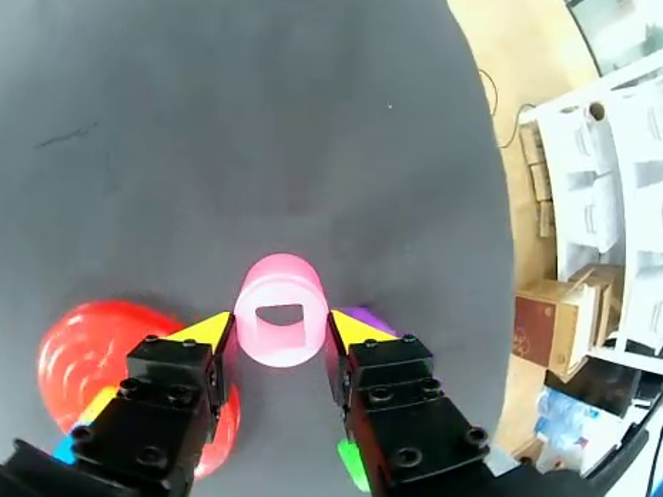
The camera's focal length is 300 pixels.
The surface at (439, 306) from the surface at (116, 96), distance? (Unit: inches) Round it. My estimate is 12 inches.
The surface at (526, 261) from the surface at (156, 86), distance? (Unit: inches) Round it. My estimate is 58 inches.
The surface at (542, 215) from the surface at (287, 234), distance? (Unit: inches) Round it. My estimate is 56 inches.
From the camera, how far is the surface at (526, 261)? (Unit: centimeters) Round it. 119 centimeters, roughly.
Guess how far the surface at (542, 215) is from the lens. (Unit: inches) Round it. I'd say 46 inches.
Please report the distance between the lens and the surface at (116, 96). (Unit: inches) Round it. It's 6 inches away.
